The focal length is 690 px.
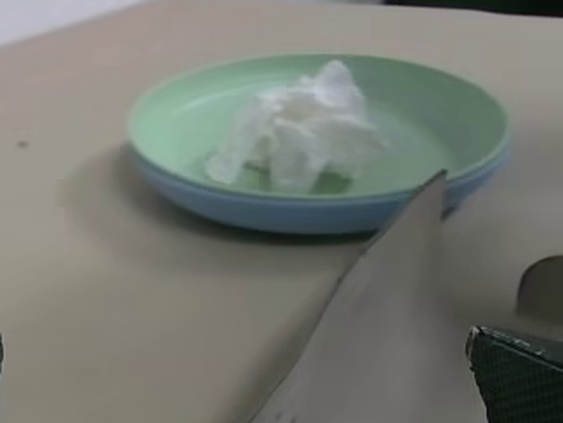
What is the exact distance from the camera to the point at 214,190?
292 millimetres

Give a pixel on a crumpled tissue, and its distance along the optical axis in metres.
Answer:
[296, 124], 0.342 metres

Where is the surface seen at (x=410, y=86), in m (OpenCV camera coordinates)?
(0.070, -0.068, 0.405)

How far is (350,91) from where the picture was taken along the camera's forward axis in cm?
37.3

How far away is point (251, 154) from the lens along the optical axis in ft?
1.130

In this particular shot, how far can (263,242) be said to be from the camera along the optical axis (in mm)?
292

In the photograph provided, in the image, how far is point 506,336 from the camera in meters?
0.100

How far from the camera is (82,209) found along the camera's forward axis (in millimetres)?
326

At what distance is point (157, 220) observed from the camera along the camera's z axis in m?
0.313

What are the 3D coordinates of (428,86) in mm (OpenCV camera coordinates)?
(78, -67, 398)

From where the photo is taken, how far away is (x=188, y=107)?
16.00 inches
